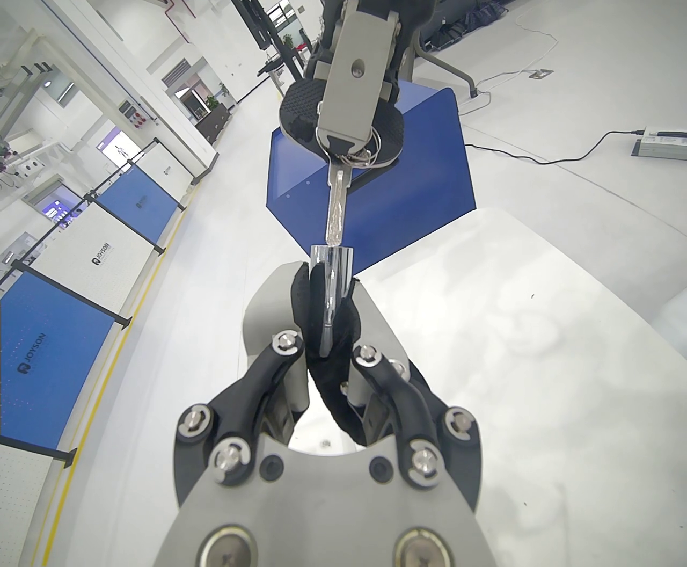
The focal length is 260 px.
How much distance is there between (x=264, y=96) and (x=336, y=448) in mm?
7619

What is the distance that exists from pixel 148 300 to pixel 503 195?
11.745 ft

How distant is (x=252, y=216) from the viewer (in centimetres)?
282.2

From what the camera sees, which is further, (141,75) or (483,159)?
(141,75)

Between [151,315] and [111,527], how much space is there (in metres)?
1.887

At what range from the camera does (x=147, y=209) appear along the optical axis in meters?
4.002

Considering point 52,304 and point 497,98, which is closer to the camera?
point 497,98

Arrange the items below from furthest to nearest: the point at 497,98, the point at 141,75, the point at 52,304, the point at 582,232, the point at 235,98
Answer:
1. the point at 235,98
2. the point at 141,75
3. the point at 52,304
4. the point at 497,98
5. the point at 582,232

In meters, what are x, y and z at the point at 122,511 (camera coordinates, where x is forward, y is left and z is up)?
(1.332, 1.189, -1.283)

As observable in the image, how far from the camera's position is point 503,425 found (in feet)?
0.985

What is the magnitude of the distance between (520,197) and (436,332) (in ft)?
4.012

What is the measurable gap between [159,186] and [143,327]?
10.221 feet

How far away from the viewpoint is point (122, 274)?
10.331 ft

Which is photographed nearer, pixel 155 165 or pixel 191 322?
pixel 191 322

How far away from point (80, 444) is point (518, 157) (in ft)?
12.517

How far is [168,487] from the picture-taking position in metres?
1.270

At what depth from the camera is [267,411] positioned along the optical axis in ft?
0.245

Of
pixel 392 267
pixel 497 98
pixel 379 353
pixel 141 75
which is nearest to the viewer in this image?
pixel 379 353

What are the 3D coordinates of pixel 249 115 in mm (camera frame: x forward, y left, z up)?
(6068, 1917, 4177)

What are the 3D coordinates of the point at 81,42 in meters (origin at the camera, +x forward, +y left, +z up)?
(3.546, 4.010, 3.983)

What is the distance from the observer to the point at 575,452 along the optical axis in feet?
0.823

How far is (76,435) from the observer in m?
2.053

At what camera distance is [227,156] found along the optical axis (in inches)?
221.59
